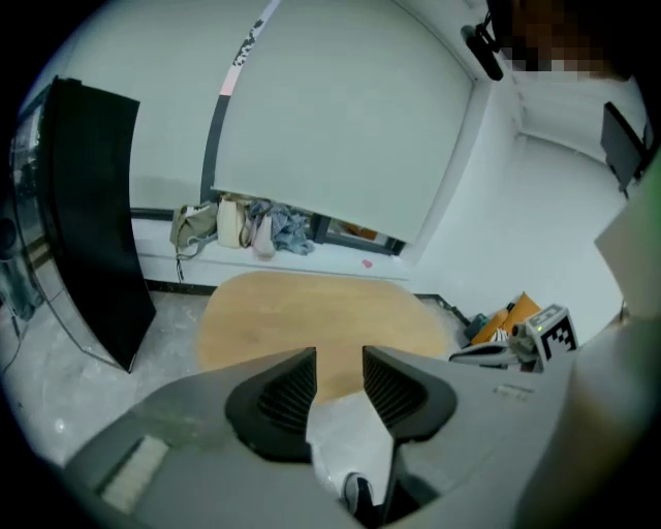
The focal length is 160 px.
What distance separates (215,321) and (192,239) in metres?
0.575

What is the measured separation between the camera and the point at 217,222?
2.337ft

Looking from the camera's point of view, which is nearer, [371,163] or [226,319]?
[226,319]

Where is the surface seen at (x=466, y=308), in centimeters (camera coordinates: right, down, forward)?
(168.8, 52.9, 156.4)

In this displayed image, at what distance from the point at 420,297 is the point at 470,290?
0.667m

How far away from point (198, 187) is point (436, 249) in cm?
189.6

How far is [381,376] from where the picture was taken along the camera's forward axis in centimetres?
8.1

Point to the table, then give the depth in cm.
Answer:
(320, 316), 49.5 cm

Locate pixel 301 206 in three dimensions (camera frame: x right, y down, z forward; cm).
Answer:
(-21.1, -40.6, 98.7)

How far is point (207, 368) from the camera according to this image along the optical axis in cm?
24.4

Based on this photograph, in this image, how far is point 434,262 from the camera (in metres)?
1.416

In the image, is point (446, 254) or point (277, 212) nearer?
point (277, 212)

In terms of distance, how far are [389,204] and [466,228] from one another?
3.213ft

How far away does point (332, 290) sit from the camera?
0.637 m

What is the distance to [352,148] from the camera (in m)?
0.829

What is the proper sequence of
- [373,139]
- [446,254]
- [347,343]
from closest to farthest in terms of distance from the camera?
[347,343]
[373,139]
[446,254]

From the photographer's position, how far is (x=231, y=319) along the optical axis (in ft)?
1.216

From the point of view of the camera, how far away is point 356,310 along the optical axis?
57.8cm
